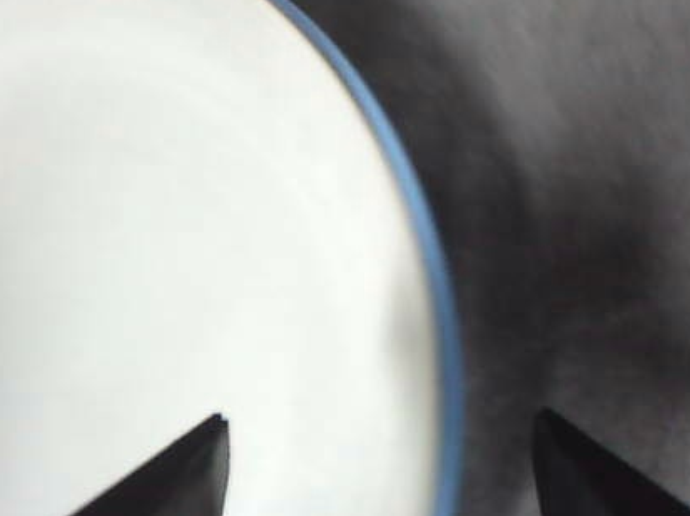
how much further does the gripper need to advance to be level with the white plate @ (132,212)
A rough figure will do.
Around 7 centimeters.
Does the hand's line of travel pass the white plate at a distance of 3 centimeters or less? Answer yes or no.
No.
